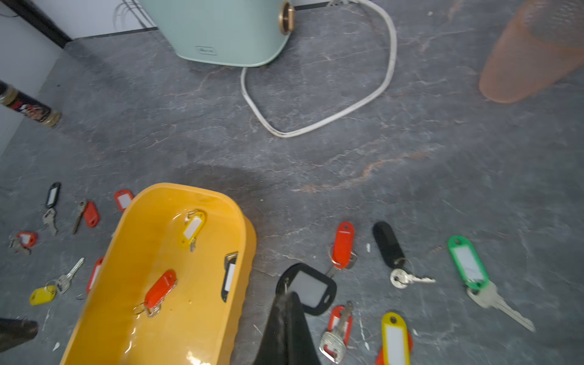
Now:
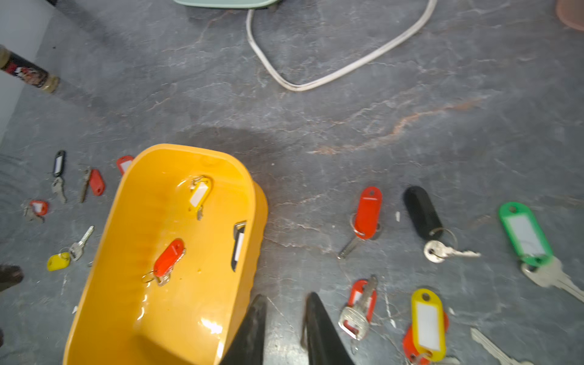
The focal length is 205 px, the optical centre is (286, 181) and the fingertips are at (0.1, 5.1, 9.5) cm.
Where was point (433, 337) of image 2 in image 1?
[400, 357]
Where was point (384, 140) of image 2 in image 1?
[356, 181]
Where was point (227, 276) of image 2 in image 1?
[216, 305]
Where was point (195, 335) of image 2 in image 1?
out of view
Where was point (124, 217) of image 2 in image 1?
[121, 251]
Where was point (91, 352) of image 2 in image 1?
out of view
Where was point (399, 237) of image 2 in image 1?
[370, 266]
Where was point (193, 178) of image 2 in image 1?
[188, 211]
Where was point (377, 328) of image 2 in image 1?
[353, 351]
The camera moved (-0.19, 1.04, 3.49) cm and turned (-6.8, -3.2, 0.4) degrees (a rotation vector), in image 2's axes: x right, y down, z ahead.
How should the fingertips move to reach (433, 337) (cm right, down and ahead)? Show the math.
In image 1: (400, 357)
Lens distortion: small
Corrected for the turn = (400, 357) rotated by (6.8, 3.2, -0.4) degrees = (406, 322)
Parallax in x = 406 − 433 = -27 px
Pixels from centre = 406 − 286 = 120 px
Depth = (focal length × move right − pixels from centre × move ahead) ÷ parallax = (205 × (-0.19) − 120 × 3.49) ÷ (-27) = (-38.95 − 418.8) ÷ (-27) = -457.75 ÷ (-27) = 17.0 cm
Right of the camera ≈ 12.3 cm
Down from the camera ≈ 12.1 cm
Offset = (right, down, depth) − fingertips = (12.3, 12.1, 17.0) − (0.1, 5.1, 9.5) = (12.2, 7.0, 7.5) cm
Between the fingers? no
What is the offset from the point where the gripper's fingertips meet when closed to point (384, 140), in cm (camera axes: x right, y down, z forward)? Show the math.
In image 1: (356, 181)
Lens distortion: small, but non-square pixels can throw off triangulation
Depth by eye ≈ 21.9 cm
Right of the camera ≈ 10.6 cm
Down from the camera ≈ -4.1 cm
Offset = (right, down, depth) − fingertips = (10.6, -4.1, 21.9) − (0.1, 5.1, 9.5) = (10.5, -9.2, 12.4) cm
Between the fingers? no
